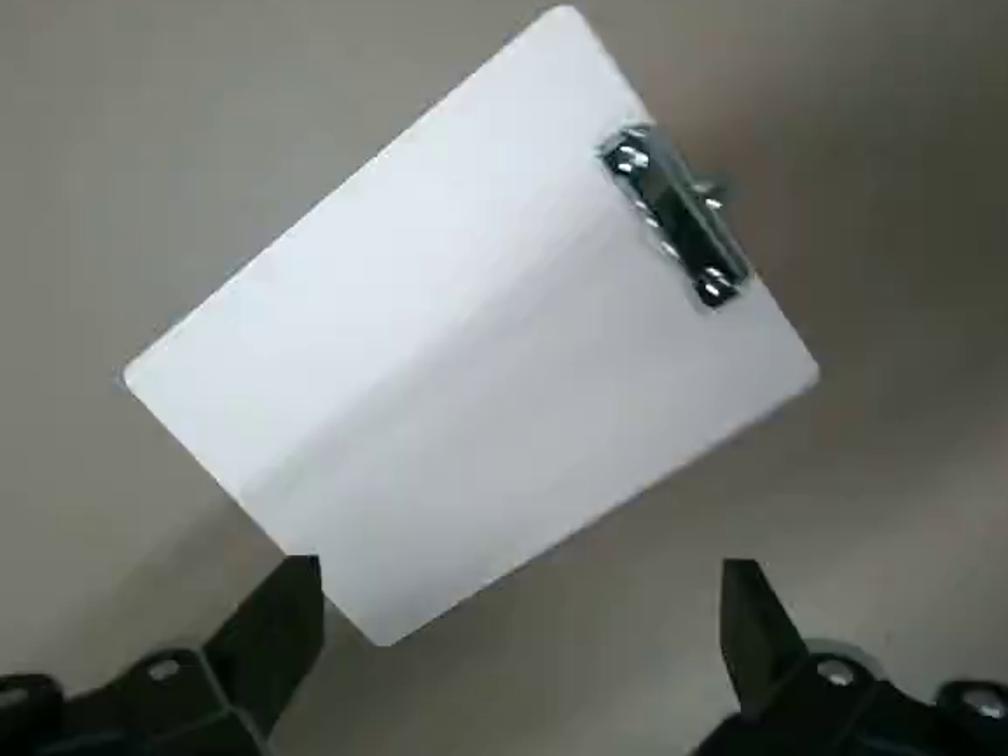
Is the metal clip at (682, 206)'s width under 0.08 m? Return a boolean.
True
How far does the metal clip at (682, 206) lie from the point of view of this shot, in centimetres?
Approximately 33 cm.
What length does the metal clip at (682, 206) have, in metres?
I'd put the metal clip at (682, 206) at 0.10 m.
